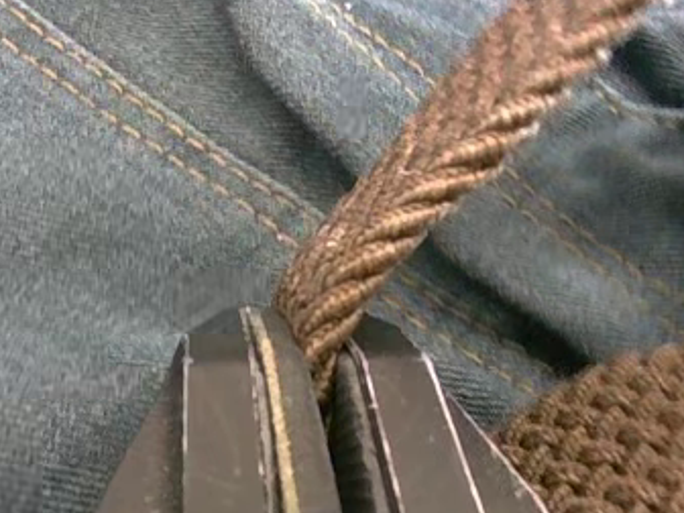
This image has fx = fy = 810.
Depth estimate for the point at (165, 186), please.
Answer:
Around 12.5 cm.
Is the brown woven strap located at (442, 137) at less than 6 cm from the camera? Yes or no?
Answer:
No.
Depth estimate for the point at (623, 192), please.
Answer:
I'd estimate 14.0 cm.
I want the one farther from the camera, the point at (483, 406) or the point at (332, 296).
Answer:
The more distant is the point at (483, 406).
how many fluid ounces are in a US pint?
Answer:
A US pint is 16 US fluid ounces.
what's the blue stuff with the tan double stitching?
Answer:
Denim, likely jeans
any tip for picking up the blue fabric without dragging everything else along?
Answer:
Pinch a loose fold and lift it slowly, watching for anything lying on top.
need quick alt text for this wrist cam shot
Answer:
Gripper jaws pinching a brown braided strap over denim
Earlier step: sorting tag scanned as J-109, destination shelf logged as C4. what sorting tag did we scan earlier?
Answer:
J-109
